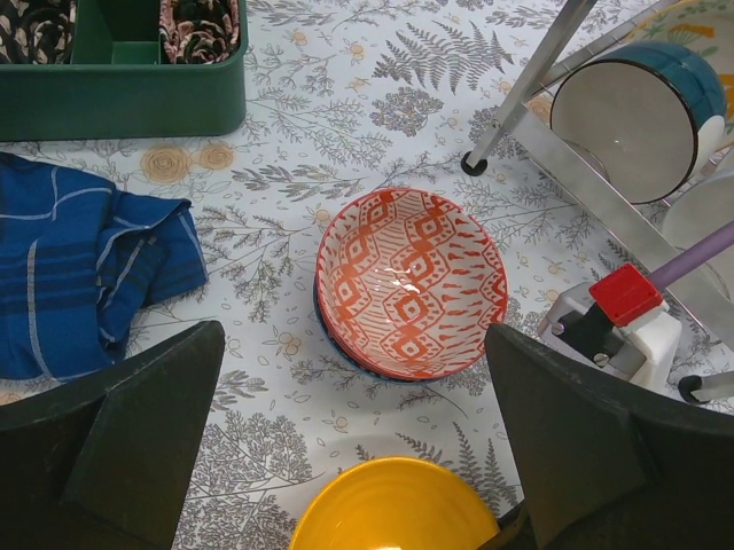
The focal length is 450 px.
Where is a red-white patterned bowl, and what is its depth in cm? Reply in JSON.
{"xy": [411, 281], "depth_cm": 31.3}
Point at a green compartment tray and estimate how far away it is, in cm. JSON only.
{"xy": [118, 88], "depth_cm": 31.4}
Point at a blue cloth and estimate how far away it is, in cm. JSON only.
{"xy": [93, 252], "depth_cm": 26.1}
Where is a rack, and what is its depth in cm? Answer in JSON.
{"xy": [548, 151], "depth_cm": 35.0}
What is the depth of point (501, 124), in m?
0.35
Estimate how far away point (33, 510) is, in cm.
6.5
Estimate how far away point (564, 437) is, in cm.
9.4
